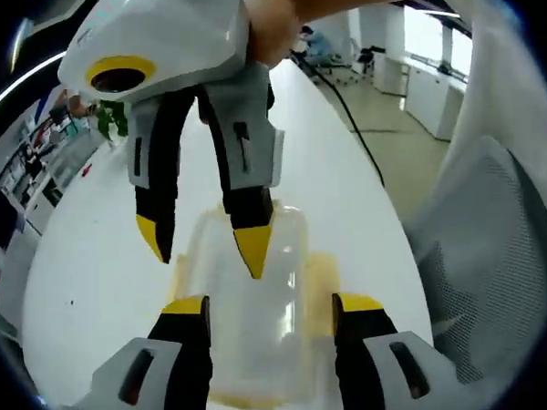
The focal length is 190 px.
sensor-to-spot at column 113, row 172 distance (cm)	45.9
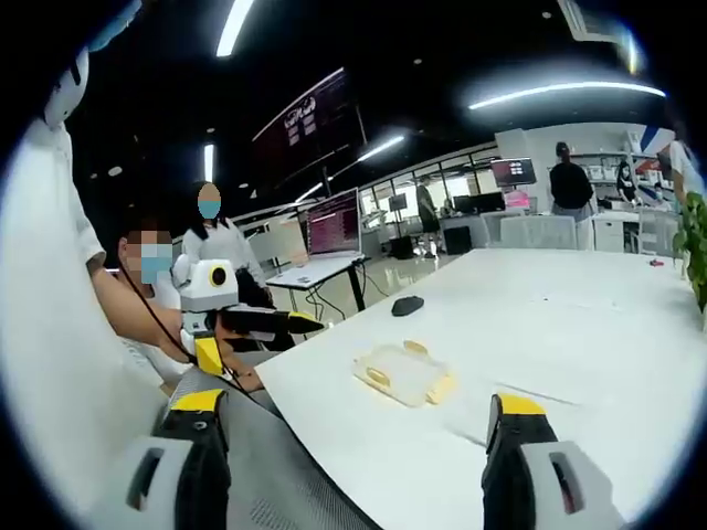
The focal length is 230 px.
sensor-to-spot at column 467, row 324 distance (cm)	47.7
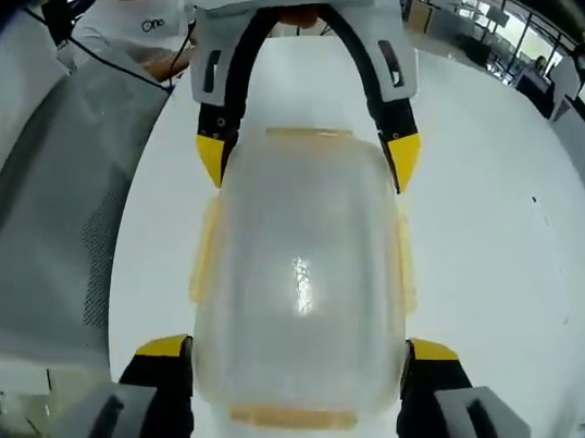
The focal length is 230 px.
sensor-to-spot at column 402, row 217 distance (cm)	20.4
